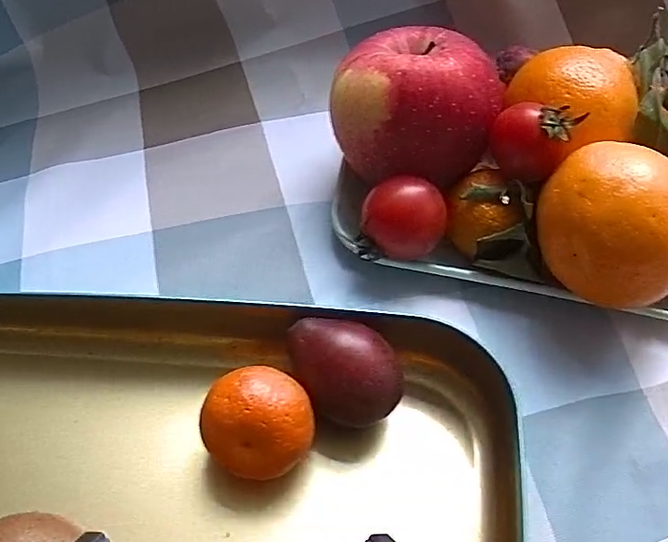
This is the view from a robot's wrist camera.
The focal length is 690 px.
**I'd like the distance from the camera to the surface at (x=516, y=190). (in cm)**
27.5 centimeters

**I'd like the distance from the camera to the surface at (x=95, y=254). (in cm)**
30.4 centimeters

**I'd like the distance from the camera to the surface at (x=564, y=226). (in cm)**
25.2 centimeters

